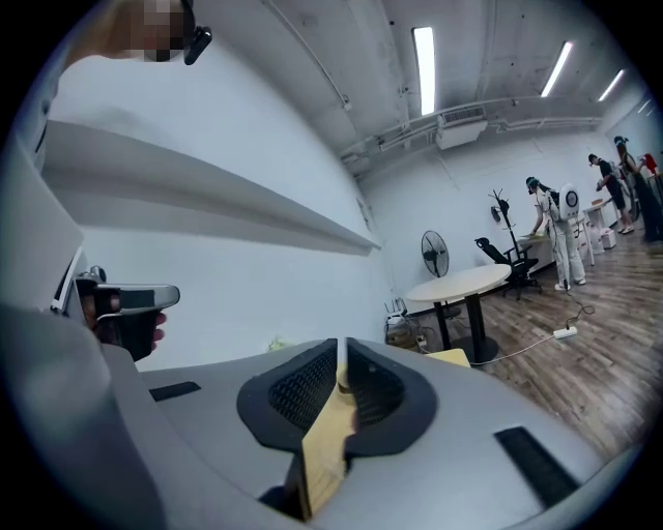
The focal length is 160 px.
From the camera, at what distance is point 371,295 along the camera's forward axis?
6.260 feet

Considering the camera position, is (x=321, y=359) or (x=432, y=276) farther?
(x=432, y=276)

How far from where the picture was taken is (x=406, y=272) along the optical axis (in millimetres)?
2843

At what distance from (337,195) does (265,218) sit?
0.89 meters

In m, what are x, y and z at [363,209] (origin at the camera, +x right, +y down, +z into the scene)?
(0.484, -0.911, 2.573)

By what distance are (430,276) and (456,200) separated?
1553 millimetres

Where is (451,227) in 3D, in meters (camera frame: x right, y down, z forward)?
(2.144, -0.658, 2.464)

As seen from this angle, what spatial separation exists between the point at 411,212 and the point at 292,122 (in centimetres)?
258.7

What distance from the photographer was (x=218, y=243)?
470 mm

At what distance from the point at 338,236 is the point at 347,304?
644 millimetres

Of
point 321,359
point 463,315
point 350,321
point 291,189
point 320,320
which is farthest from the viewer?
point 463,315

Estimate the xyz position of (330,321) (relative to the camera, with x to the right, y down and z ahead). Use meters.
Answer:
(-0.024, 0.377, 0.968)

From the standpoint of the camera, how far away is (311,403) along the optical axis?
0.07m

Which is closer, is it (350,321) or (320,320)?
(320,320)

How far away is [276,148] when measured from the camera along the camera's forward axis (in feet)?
2.27

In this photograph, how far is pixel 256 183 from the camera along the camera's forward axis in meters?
0.50

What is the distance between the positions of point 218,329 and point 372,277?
2032 millimetres

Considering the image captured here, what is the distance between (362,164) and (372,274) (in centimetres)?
226.0

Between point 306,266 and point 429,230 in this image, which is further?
point 429,230

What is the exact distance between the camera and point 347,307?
48.57 inches

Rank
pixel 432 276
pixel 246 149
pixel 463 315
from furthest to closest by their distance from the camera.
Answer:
pixel 432 276 → pixel 463 315 → pixel 246 149

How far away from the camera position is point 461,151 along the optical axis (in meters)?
2.29

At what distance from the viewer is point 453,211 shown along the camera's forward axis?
2.44 metres
